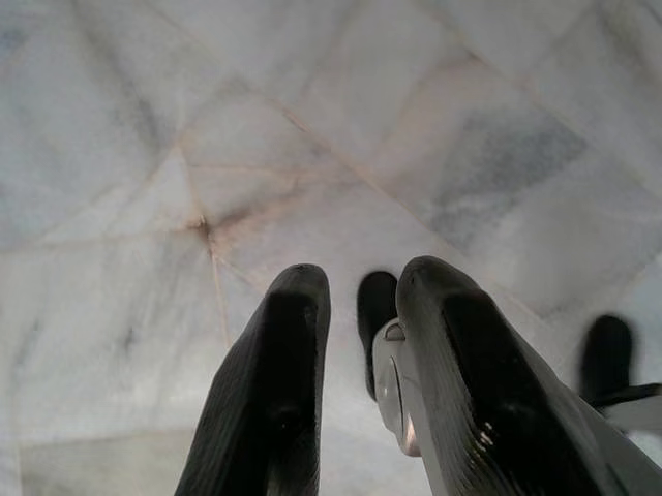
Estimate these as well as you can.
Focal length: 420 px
[request] Taking 400 mm as the threshold, is point (x=537, y=56) beyond it from the camera?
Options: Yes | No
[reply] Yes
[request] How far back from the lens is point (x=357, y=101)?
Options: 257 mm | 1036 mm | 409 mm | 651 mm
[reply] 651 mm
[request] How far does point (x=38, y=188) sit from point (x=357, y=101)?
Options: 2539 mm | 529 mm | 1159 mm
[reply] 529 mm
[request] depth of point (x=33, y=278)
Options: 1308 mm | 344 mm | 671 mm | 2549 mm
[reply] 671 mm
[request] What is the distance between the camera and point (x=238, y=122)?
Options: 660 mm | 2669 mm | 1052 mm | 1675 mm
[reply] 660 mm
[request] Please report the distance between the lens and point (x=511, y=256).
Options: 2092 mm | 635 mm | 945 mm | 1406 mm
[reply] 635 mm
